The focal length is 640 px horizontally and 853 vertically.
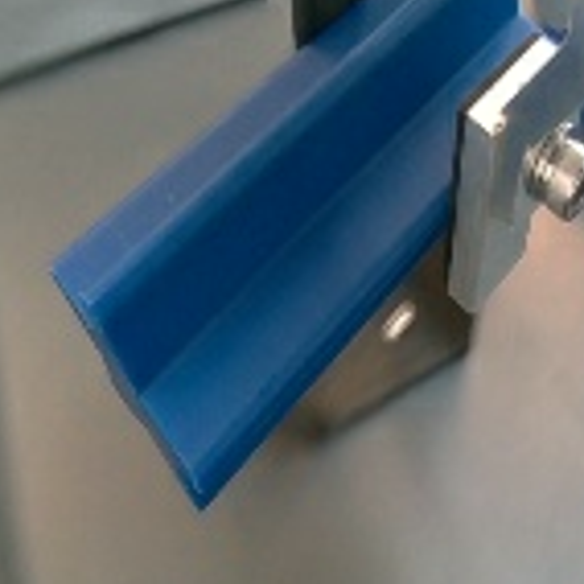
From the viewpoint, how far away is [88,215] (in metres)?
0.387

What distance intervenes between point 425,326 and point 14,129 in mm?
281

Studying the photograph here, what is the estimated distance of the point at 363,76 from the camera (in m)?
0.123

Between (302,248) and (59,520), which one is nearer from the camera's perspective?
(302,248)

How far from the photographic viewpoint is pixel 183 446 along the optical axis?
0.105 metres

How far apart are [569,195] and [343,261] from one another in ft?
0.133

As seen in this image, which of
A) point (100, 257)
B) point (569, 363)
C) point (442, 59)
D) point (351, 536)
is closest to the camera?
point (100, 257)

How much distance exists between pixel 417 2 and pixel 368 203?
0.036m

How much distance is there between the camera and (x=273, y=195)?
11.7 centimetres

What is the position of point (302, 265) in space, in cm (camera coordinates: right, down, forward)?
(0.2, -0.4, 11.9)

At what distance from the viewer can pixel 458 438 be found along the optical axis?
0.296 metres

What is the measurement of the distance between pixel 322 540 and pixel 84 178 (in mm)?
227

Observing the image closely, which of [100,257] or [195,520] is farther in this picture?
[195,520]

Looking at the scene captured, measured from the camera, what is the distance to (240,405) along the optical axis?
107 millimetres

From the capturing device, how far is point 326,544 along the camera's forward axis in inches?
10.99

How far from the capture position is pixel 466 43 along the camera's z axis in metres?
0.138

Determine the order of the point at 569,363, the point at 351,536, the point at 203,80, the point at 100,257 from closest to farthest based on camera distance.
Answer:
1. the point at 100,257
2. the point at 351,536
3. the point at 569,363
4. the point at 203,80

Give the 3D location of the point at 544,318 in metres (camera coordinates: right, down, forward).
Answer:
(0.132, 0.010, 0.323)

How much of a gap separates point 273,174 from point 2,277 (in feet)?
0.977

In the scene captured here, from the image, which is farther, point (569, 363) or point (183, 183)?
point (569, 363)

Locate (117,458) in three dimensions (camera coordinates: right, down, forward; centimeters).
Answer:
(-8.1, 5.9, 31.0)

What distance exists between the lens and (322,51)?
0.423 feet

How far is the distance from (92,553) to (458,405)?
0.569 feet
